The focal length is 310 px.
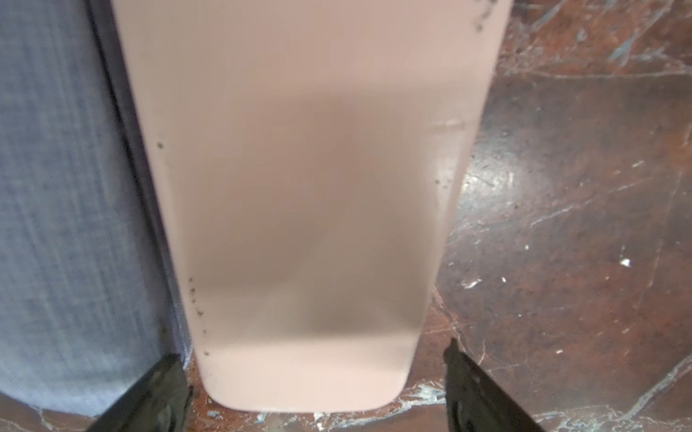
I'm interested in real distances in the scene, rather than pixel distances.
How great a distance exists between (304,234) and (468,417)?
2.59 inches

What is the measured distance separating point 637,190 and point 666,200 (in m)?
0.012

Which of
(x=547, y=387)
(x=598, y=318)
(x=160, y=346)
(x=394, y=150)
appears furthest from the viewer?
(x=547, y=387)

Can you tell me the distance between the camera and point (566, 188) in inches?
4.28

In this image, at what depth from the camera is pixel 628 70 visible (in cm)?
9.1

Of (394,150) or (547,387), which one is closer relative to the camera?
(394,150)

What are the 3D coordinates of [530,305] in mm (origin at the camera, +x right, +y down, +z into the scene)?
(74, 33, 137)

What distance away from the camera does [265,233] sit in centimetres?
7.0

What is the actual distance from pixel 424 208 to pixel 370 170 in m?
0.016

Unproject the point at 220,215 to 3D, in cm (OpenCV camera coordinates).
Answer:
(-2.8, 0.0, 6.7)

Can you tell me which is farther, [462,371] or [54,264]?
[462,371]

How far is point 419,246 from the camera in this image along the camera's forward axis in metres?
0.078

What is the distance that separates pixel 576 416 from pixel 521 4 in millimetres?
198

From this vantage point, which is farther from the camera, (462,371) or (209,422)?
(209,422)

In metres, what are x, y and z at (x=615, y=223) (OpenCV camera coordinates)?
(0.093, 0.002, 0.119)

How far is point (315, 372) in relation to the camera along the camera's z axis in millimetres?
99

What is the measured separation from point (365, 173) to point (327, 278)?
1.13 inches

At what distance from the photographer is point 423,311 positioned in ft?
0.296

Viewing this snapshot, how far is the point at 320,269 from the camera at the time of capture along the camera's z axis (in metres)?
0.078

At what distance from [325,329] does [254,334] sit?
2.0cm

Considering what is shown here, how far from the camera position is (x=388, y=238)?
0.247 ft

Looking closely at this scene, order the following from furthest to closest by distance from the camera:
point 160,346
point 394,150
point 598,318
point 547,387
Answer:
point 547,387, point 598,318, point 160,346, point 394,150

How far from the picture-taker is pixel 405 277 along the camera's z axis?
83mm
